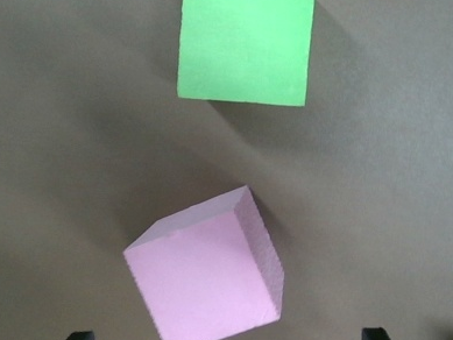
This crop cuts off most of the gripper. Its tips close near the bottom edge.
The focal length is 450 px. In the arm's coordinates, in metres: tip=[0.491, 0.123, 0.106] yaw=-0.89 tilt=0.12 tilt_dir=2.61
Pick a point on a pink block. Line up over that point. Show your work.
Pink block: at (206, 268)
Going straight down, the gripper lands at: (248, 278)
Error right in the picture: about -0.019 m
Error up in the picture: about 0.005 m
Picture right, in the arm's axes = (cos(yaw), sin(yaw)) = (cos(-0.89), sin(-0.89)) = (0.629, -0.777)
Picture up, in the arm's axes = (-sin(yaw), cos(yaw)) = (0.777, 0.629)
Move = error right * picture right + error up * picture up = -0.019 * (0.629, -0.777) + 0.005 * (0.777, 0.629) = (-0.008, 0.018) m
New position = tip + move = (0.491, 0.123) + (-0.008, 0.018) = (0.483, 0.141) m
Length of the move = sqrt((-0.008)^2 + 0.018^2) = 0.01970 m
Lined up before moving (within 0.02 m)? 0.01970 < 0.02, so yes
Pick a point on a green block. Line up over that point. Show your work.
Green block: at (246, 34)
Going straight down, the gripper lands at: (248, 278)
Error right in the picture: about 0.002 m
Error up in the picture: about 0.113 m
Picture right, in the arm's axes = (cos(yaw), sin(yaw)) = (cos(-0.89), sin(-0.89)) = (0.629, -0.777)
Picture up, in the arm's axes = (-sin(yaw), cos(yaw)) = (0.777, 0.629)
Move = error right * picture right + error up * picture up = 0.002 * (0.629, -0.777) + 0.113 * (0.777, 0.629) = (0.089, 0.070) m
New position = tip + move = (0.491, 0.123) + (0.089, 0.070) = (0.580, 0.193) m
Length of the move = sqrt(0.089^2 + 0.070^2) = 0.113 m
Lined up before moving (within 0.02 m)? 0.113 >= 0.02, so no
